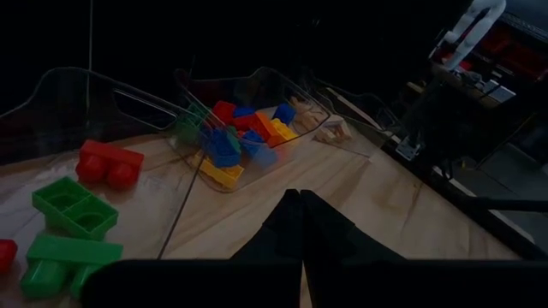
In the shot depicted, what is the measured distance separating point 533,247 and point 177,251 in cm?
86.1

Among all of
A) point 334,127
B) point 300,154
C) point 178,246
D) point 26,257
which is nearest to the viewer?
point 26,257

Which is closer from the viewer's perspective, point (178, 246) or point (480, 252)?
point (178, 246)

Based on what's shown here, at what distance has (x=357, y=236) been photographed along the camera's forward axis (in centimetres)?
6.8

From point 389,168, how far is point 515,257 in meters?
0.36

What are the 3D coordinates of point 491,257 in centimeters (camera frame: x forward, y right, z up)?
(61.6, 48.5, -22.5)

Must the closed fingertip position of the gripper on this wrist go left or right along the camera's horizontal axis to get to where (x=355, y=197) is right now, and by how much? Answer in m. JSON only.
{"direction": "right", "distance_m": 0.150}

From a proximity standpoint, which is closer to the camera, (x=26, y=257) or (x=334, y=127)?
(x=26, y=257)

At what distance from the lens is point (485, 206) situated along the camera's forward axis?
0.72 metres

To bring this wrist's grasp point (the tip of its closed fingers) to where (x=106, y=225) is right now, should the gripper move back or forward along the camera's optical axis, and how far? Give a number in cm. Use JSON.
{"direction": "forward", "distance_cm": 15.1}

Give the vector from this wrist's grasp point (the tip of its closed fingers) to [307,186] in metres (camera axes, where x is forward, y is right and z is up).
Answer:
(0.404, 0.049, -0.035)

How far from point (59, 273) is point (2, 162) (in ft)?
0.53

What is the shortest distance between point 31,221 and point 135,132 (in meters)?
0.18

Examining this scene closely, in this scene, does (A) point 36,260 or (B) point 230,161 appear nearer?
(A) point 36,260

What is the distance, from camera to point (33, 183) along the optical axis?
0.968 feet

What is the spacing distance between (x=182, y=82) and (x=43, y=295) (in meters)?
0.29

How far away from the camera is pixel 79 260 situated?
9.09 inches

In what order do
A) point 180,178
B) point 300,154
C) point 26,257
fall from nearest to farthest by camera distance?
point 26,257 < point 180,178 < point 300,154

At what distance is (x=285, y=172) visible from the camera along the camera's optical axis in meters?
0.52

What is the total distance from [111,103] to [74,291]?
0.22 meters

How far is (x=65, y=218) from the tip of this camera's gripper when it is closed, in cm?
23.9

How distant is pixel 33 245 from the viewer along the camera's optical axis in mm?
224

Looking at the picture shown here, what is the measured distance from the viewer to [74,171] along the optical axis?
32.5cm

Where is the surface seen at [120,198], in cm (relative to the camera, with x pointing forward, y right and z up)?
(32.9, -18.6, -5.0)

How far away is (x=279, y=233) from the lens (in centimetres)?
6.9

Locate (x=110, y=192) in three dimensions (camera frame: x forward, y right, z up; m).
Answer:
(0.330, -0.198, -0.042)

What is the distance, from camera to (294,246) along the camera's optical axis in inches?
2.47
